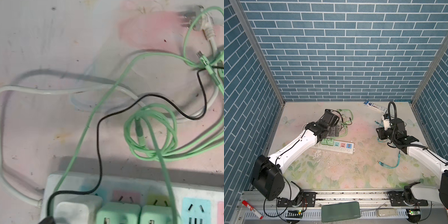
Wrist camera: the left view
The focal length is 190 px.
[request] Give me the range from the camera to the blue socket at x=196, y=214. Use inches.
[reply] 8.2 in.
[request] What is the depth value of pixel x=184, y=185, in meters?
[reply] 0.219 m.
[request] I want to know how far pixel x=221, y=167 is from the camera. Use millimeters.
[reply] 237 mm.
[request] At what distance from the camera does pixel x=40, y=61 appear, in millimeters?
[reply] 336 mm.
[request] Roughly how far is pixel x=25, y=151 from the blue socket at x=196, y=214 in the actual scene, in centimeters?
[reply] 25.0 cm.
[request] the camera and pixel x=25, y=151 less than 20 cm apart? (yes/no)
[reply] No.
